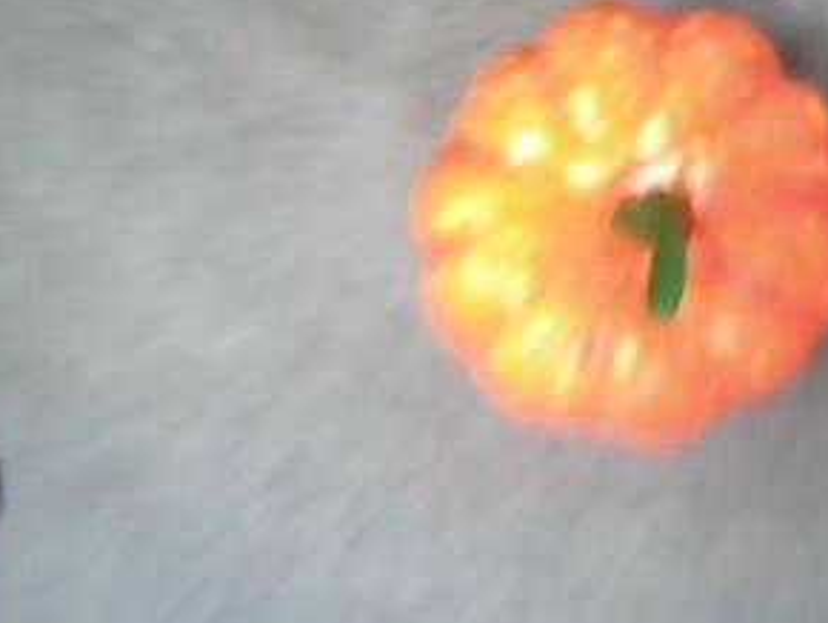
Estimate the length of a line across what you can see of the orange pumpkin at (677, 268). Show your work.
Real size ≈ 7.7 cm
Edge pixels: (486, 67), (783, 379)
Apparent size = √((783 - 486)² + (379 - 67)²) = 431 px
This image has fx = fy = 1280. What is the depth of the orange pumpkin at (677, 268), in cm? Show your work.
Depth = focal length × real size / apparent size = 1280 × 7.7 / 431 = 22.9 cm
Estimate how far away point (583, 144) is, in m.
0.227
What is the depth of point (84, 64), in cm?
30.7
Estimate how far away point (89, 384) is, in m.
0.291
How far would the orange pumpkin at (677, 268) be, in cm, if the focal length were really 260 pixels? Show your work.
Depth = focal length × real size / apparent size = 260 × 7.7 / 431 = 4.6 cm
